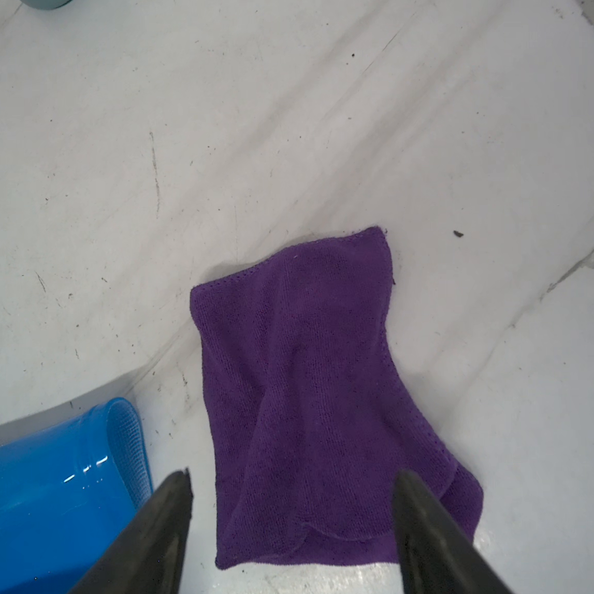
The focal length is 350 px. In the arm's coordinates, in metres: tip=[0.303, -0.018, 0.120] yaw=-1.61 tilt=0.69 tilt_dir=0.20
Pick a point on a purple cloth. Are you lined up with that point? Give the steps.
Purple cloth: pixel (303, 386)
Going straight down, the gripper lands at: (328, 434)
Offset right in the picture ~ -0.014 m
Offset up in the picture ~ 0.021 m
Picture right, in the arm's axes = (cos(yaw), sin(yaw)) = (cos(-1.61), sin(-1.61)) = (-0.039, -0.999)
Picture up, in the arm's axes = (-sin(yaw), cos(yaw)) = (0.999, -0.039)
Move = offset right * picture right + offset up * picture up = -0.014 * (-0.039, -0.999) + 0.021 * (0.999, -0.039) = (0.022, 0.013) m
New position = tip + move = (0.303, -0.018) + (0.022, 0.013) = (0.325, -0.005) m
Distance to move = sqrt(0.022**2 + 0.013**2) = 0.026 m
Lined up (within 0.02 m)? 0.026 >= 0.02, so no
